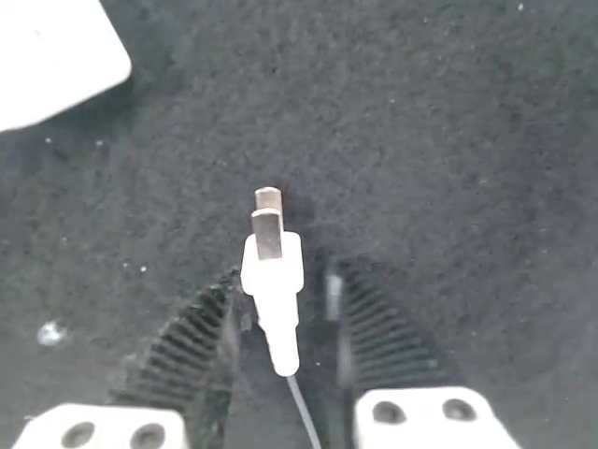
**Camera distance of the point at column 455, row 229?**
0.120 metres

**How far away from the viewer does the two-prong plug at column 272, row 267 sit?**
0.102 metres

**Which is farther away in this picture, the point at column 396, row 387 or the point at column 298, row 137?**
the point at column 298, row 137

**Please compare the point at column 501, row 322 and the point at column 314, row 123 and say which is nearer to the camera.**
the point at column 314, row 123

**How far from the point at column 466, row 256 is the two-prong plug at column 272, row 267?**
0.059 metres

